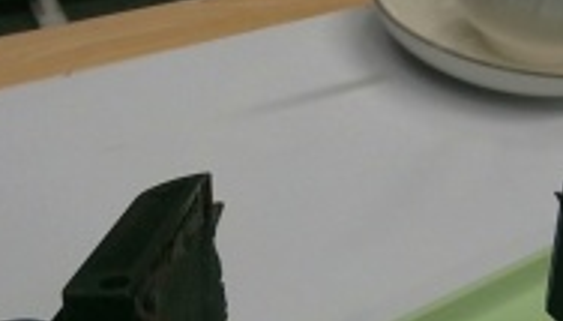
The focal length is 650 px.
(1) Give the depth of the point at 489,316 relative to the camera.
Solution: Looks like 23.7 cm.
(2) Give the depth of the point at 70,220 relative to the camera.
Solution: Looks like 28.4 cm.
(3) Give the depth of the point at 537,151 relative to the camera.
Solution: Looks like 32.4 cm.
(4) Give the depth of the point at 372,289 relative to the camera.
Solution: Looks like 25.3 cm.
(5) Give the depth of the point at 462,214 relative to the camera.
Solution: Looks like 28.7 cm.
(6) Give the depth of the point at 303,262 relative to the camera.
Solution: Looks like 26.4 cm.
